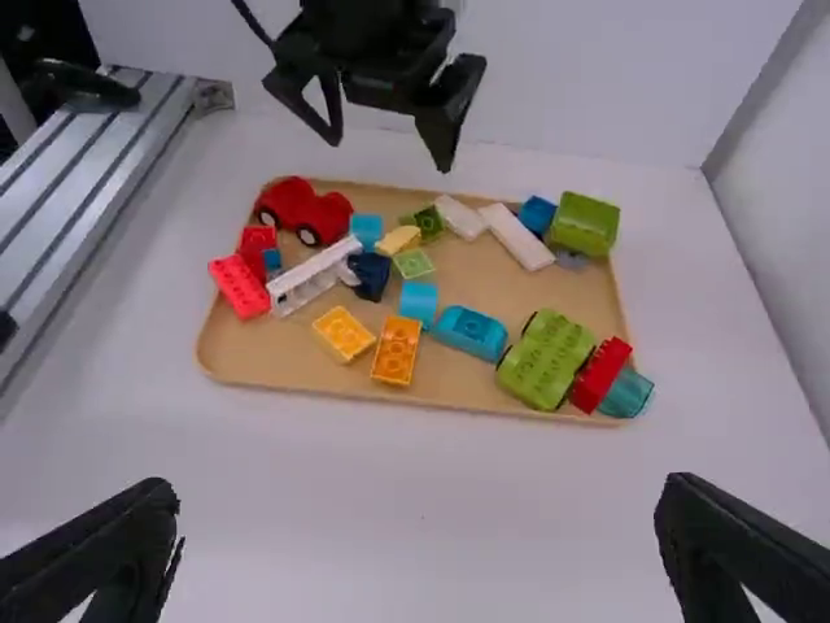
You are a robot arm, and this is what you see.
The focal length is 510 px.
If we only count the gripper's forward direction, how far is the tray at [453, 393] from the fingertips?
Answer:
28.8 centimetres
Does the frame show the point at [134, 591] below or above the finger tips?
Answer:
below
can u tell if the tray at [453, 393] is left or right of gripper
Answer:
right
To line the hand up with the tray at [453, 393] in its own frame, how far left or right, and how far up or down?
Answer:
2.9 centimetres to the right; 17.2 centimetres down
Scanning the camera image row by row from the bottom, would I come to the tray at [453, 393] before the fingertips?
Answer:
no
